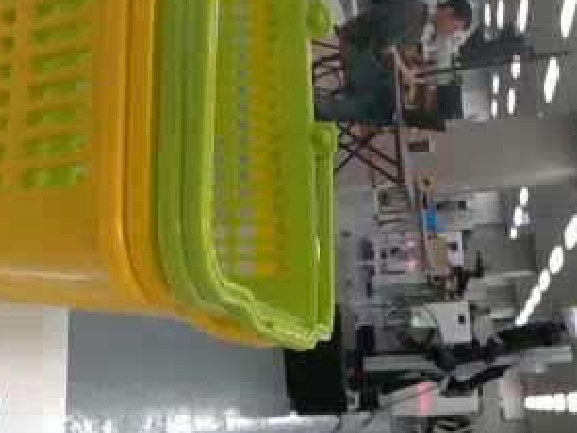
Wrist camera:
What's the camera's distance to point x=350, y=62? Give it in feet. 16.2
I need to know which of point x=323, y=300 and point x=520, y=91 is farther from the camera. point x=520, y=91
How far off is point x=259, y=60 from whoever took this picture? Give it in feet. 1.8
